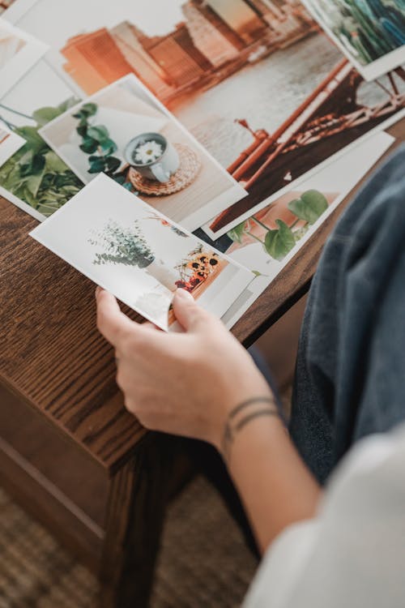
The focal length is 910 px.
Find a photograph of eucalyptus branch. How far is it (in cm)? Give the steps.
Location: (139, 253)
Edge pixels: (53, 214), (235, 298)
Apparent size = sqrt((235 - 53)**2 + (298 - 214)**2) = 200 px
Physical size ~ 13.5 cm
Depth = focal length * physical size / apparent size = 910 * 13.5 / 200 = 61.4 cm
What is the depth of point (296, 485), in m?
0.476
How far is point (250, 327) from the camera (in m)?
0.601
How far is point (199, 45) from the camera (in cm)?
71.6
